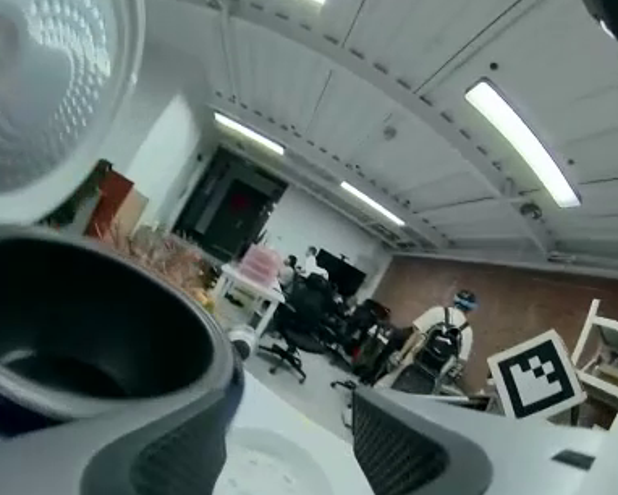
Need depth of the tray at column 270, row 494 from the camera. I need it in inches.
9.8
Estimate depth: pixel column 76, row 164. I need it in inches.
8.1
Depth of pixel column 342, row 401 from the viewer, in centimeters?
238.9
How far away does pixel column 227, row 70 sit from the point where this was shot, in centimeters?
277.1
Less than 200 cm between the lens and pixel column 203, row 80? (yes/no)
No.
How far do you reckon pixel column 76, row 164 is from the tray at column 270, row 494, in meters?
0.510
